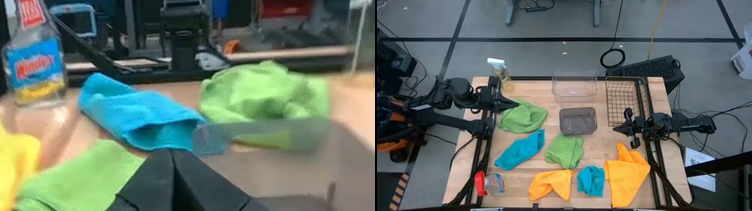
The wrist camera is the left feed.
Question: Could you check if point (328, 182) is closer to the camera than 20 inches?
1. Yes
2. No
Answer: 1. Yes

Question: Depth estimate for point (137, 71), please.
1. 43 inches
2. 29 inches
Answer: 2. 29 inches

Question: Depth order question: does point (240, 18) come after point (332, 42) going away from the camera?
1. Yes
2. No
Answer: 1. Yes

